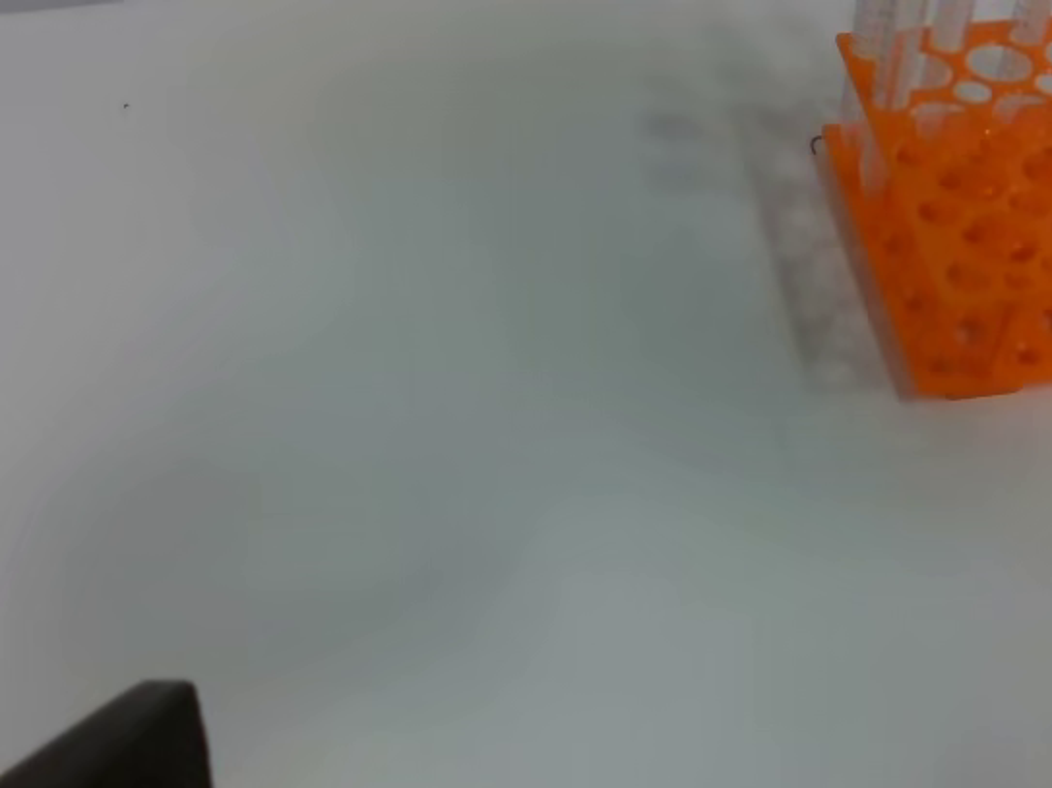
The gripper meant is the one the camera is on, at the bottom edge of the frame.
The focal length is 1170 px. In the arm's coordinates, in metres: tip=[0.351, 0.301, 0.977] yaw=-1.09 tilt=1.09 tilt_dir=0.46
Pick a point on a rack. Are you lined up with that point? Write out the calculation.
Rack: pixel (1047, 233)
Where the gripper would land if lowered vertically: below the picture
Error right in the picture ≈ 0.159 m
Error up in the picture ≈ 0.290 m
Picture right, in the arm's axes = (cos(yaw), sin(yaw)) = (cos(-1.09), sin(-1.09)) = (0.462, -0.887)
Picture up, in the arm's axes = (-sin(yaw), cos(yaw)) = (0.887, 0.462)
Move = error right × picture right + error up × picture up = 0.159 × (0.462, -0.887) + 0.290 × (0.887, 0.462) = (0.331, -0.007) m
New position = tip + move = (0.351, 0.301) + (0.331, -0.007) = (0.682, 0.294) m
Distance to move = √(0.331² + (-0.007)²) = 0.331 m
Lined up (within 0.02 m)? 0.331 ≥ 0.02, so no
